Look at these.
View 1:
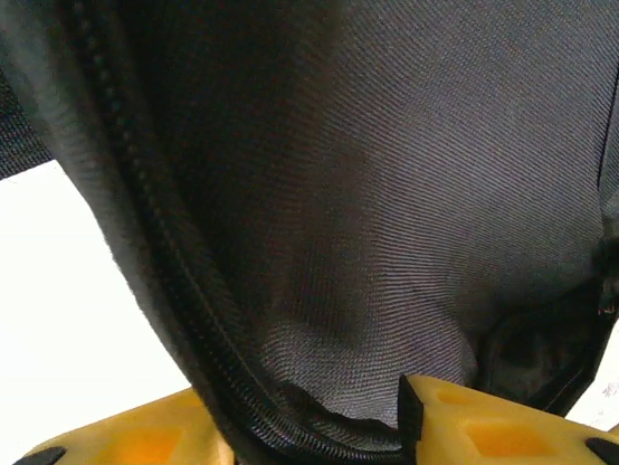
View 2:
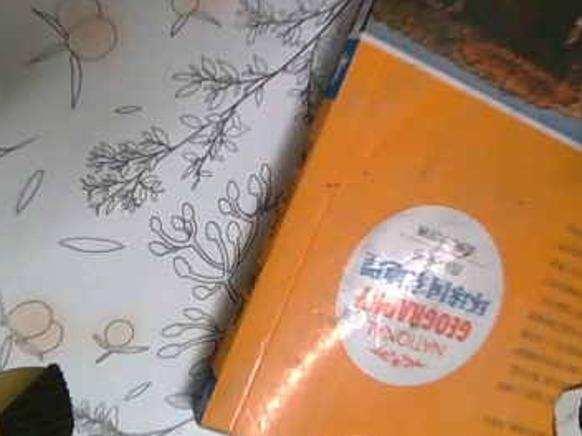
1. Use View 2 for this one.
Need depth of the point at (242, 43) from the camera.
Along the camera's viewing axis, the point at (242, 43) is 0.152 m out.
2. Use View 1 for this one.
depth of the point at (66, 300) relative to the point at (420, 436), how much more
Along the optical axis, the point at (66, 300) lies beyond the point at (420, 436) by 0.087 m.
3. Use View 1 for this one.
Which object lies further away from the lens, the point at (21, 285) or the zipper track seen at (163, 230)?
Between the point at (21, 285) and the zipper track seen at (163, 230), the greater distance from the camera belongs to the point at (21, 285).
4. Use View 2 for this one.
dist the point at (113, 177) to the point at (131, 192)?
Taking depth into account, the point at (113, 177) and the point at (131, 192) are 0.005 m apart.
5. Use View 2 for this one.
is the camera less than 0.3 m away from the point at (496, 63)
yes
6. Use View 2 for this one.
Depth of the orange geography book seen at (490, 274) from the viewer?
Along the camera's viewing axis, the orange geography book seen at (490, 274) is 0.178 m out.
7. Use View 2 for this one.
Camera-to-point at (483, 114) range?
The photo places the point at (483, 114) at a depth of 0.167 m.
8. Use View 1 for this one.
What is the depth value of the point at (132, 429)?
The depth of the point at (132, 429) is 0.071 m.
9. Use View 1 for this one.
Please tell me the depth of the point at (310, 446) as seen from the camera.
Measured from the camera, the point at (310, 446) is 0.081 m away.
